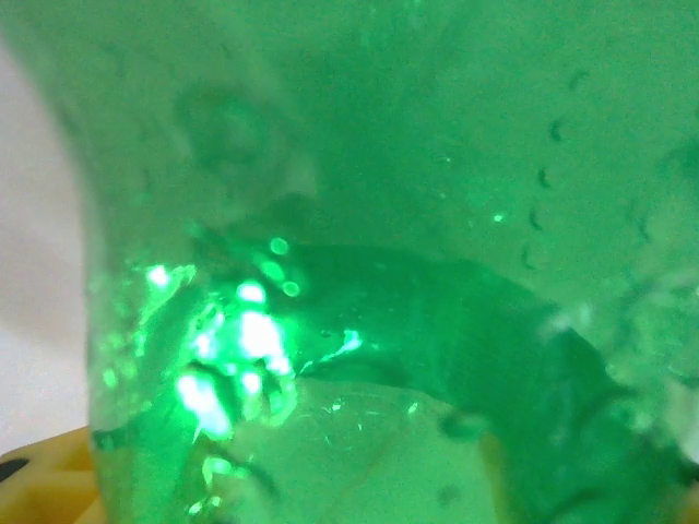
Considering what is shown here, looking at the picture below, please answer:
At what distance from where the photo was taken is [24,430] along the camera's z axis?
0.119m

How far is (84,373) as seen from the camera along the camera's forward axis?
0.359ft

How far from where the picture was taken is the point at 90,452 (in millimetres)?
68

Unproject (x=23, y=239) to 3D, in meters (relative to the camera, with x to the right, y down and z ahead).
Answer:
(-0.073, -0.005, 0.095)

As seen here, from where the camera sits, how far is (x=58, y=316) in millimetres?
103

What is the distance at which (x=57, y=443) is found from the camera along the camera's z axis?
2.69 inches

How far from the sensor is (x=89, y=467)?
6.5cm

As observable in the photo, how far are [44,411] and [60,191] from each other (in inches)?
2.58

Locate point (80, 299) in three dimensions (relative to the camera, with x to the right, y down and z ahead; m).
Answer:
(-0.063, 0.009, 0.101)

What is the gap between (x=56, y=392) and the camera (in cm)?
11.3

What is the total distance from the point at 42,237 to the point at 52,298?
16 mm

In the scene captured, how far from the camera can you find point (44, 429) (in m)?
0.119
